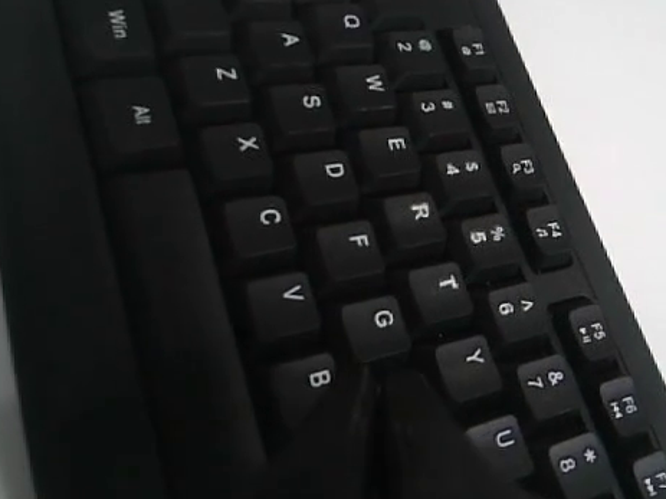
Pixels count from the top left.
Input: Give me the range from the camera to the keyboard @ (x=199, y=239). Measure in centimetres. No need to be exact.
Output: 15 cm
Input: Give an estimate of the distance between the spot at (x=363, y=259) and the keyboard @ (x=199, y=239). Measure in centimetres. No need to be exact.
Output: 4 cm
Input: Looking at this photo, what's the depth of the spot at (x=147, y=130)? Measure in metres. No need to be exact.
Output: 0.16 m
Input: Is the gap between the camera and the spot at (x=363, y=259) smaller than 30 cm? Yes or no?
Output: yes
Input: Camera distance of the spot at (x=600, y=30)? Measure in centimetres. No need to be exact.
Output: 26 cm
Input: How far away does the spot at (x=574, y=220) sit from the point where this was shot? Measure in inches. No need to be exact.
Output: 8 in
